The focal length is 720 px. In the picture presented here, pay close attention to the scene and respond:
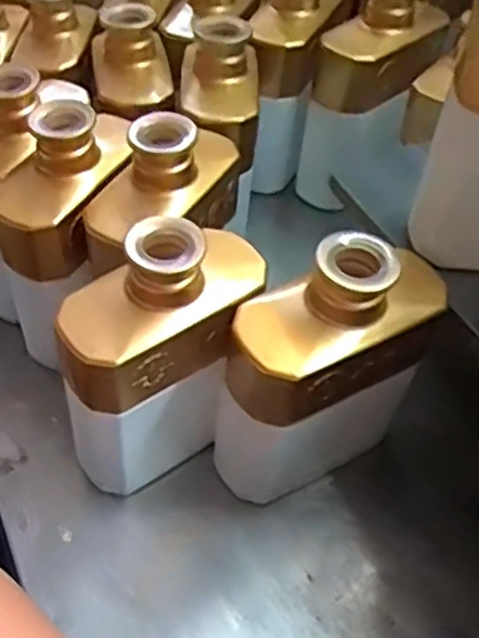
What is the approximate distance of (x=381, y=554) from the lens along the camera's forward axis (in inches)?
16.60

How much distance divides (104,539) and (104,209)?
19.4cm

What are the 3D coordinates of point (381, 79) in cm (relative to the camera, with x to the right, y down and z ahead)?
(10.0, -17.1, 53.9)

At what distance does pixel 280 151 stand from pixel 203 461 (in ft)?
0.92

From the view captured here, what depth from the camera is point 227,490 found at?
0.44 meters

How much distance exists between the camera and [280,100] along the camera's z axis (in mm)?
559

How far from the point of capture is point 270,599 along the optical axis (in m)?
0.40

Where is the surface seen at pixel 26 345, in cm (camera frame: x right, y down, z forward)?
(-14.7, 1.8, 48.4)

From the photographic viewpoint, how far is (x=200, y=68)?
47.7 centimetres

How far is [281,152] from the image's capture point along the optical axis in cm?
60.5

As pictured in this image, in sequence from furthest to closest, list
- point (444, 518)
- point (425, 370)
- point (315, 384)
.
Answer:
point (425, 370)
point (444, 518)
point (315, 384)

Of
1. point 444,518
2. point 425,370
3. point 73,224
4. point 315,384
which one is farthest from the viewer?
point 425,370

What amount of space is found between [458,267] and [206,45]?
0.22 metres

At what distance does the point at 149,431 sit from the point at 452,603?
19.1 centimetres

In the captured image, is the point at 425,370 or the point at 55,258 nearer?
the point at 55,258

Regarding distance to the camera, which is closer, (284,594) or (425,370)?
(284,594)

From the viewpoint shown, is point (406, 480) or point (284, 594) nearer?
point (284, 594)

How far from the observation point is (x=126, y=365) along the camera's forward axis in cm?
33.6

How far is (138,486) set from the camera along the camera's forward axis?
0.43 metres

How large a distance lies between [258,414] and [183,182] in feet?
0.45

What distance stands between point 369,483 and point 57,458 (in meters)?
0.19

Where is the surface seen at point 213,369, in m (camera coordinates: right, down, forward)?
(-0.014, 0.027, 0.385)

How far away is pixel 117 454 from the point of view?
0.39 meters
